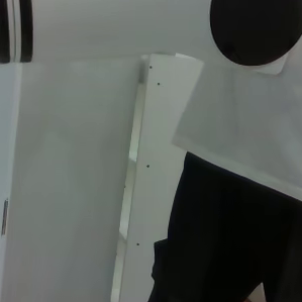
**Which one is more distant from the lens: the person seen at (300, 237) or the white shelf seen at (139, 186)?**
The white shelf

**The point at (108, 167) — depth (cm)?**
Approximately 179.5 centimetres

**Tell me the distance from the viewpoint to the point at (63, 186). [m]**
Approximately 1.768 metres

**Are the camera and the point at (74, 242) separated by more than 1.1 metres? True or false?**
True

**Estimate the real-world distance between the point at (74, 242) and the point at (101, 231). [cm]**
Approximately 8.7 centimetres

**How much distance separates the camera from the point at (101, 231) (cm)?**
Approximately 181.7 centimetres

